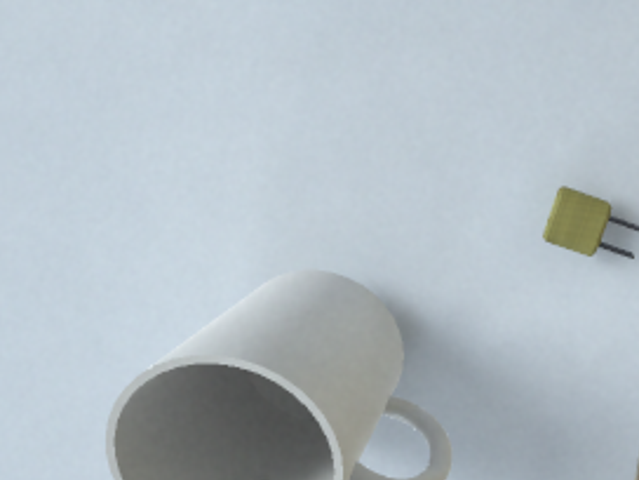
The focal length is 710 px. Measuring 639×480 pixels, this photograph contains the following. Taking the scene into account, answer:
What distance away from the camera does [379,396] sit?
30.7 centimetres

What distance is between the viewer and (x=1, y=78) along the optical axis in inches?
15.00

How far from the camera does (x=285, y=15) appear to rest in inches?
13.21

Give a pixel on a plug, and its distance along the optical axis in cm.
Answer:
(581,222), 29.7 cm

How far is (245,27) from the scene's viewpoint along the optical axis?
13.47 inches

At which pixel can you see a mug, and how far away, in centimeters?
(264, 427), 35.9 centimeters

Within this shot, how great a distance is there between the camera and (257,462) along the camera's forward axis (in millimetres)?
334

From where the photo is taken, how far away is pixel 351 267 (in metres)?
0.352

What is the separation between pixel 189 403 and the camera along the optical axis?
0.328 metres

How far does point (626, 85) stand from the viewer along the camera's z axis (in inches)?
11.60
